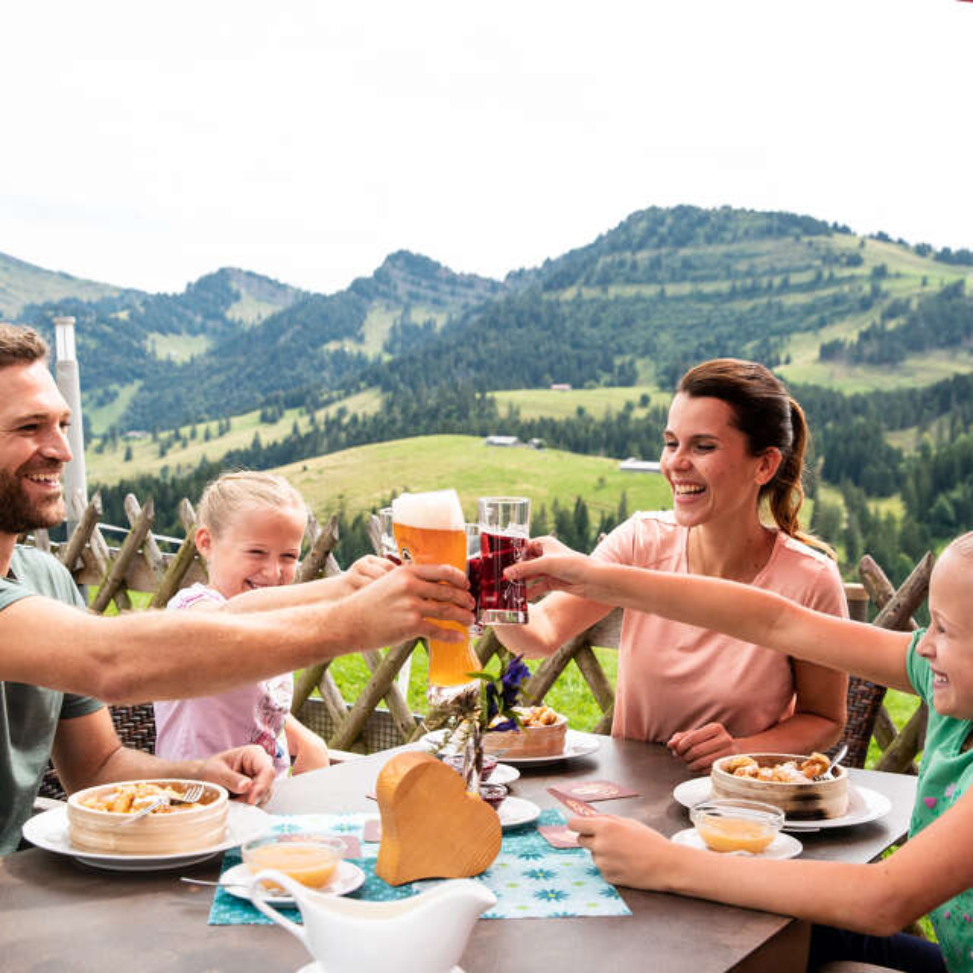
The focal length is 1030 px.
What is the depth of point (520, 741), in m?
2.18
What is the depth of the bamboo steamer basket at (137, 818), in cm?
153.5
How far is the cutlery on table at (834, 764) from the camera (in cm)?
188.4
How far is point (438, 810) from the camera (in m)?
1.48
